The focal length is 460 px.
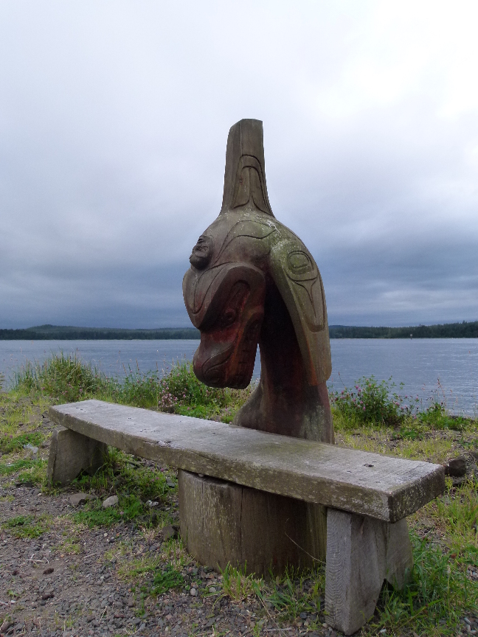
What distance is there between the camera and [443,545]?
2.95m

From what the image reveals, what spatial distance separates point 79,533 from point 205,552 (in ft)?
3.67

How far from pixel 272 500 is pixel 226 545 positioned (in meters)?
0.39

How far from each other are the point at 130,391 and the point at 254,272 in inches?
224

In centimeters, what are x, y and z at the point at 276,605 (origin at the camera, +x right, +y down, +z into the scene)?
(19, 144, 233)

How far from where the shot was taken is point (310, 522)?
9.07ft

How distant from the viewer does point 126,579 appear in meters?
2.65

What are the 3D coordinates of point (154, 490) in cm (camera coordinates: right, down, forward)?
(-72, 148, 398)

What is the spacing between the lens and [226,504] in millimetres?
2621

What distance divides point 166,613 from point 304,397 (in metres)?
1.51

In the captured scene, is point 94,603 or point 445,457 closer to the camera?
point 94,603

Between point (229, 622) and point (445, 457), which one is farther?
point (445, 457)

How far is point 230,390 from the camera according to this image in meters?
7.86

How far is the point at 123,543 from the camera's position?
3.09m

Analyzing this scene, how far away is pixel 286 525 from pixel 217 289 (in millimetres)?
1433

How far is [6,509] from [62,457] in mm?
617

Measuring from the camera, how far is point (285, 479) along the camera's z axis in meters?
2.30

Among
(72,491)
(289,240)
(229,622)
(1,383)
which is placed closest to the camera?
(229,622)

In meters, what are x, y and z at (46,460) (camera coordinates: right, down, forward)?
(-2.06, 1.52, 4.96)

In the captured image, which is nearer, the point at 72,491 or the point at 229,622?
the point at 229,622

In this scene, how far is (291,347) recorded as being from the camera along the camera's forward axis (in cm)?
316

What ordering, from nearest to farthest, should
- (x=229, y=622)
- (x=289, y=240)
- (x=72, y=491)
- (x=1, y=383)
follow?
(x=229, y=622) → (x=289, y=240) → (x=72, y=491) → (x=1, y=383)

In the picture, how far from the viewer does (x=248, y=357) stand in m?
3.04
